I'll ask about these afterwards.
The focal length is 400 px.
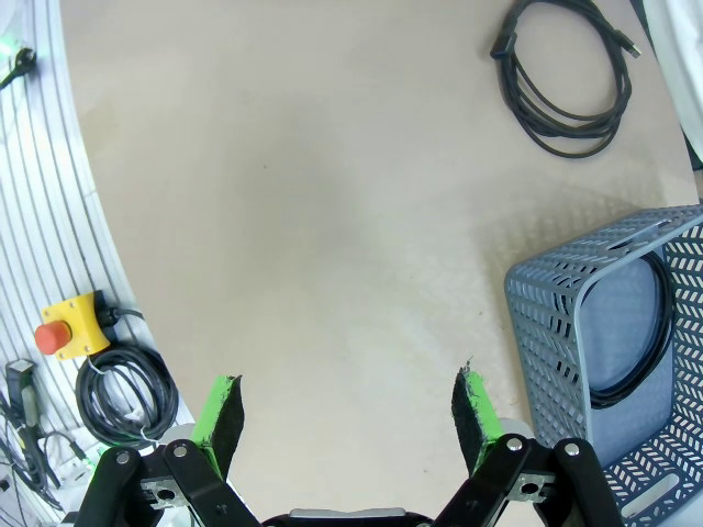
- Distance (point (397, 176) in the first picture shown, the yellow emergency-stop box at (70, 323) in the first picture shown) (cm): 41.5
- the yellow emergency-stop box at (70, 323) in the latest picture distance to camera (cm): 39.9
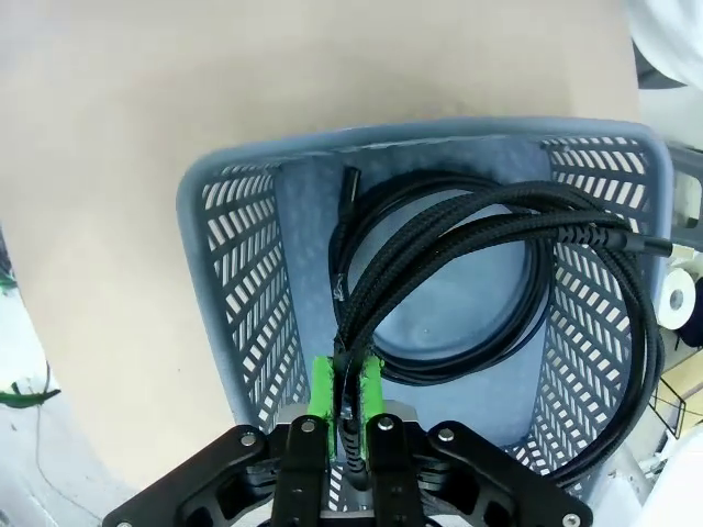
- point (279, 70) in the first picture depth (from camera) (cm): 29.4
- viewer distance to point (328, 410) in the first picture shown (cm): 33.5
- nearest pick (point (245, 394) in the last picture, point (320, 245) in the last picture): point (245, 394) in the last picture
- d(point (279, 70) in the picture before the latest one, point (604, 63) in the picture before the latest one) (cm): 32.2
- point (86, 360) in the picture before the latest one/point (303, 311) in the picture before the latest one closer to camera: point (303, 311) in the picture before the latest one
